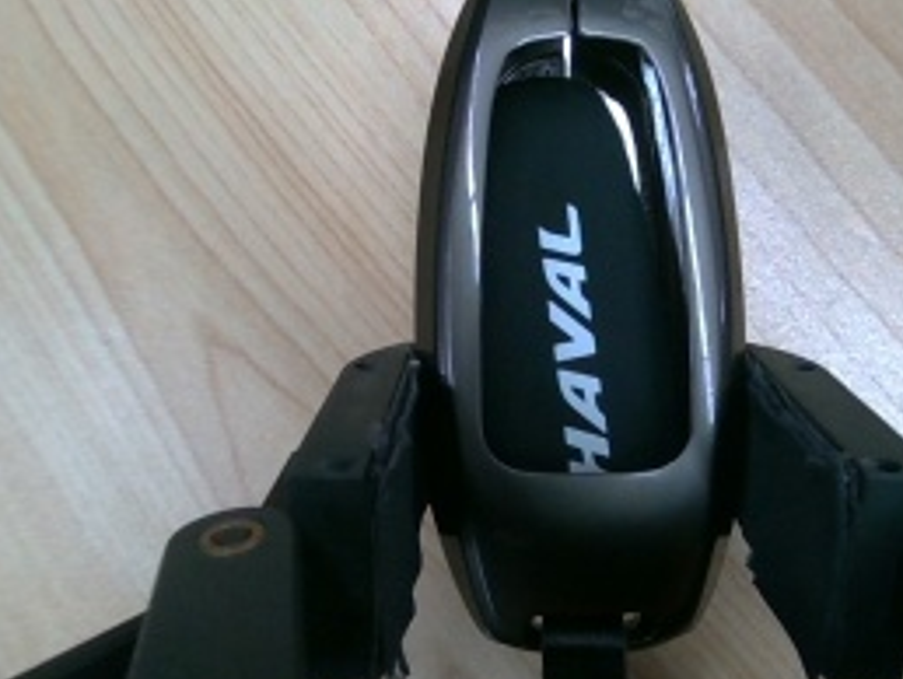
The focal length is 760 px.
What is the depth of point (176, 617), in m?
0.06
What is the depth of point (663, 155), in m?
0.09
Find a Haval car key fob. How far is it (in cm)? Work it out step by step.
Location: (579, 299)
Edge pixels: (418, 302), (736, 302)
Size in the image = 736 - 418 = 318 px
Physical size ≈ 3.8 cm
Depth = focal length · physical size / size in the image = 760 · 3.8 / 318 = 9.1 cm
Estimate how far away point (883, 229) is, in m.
0.12
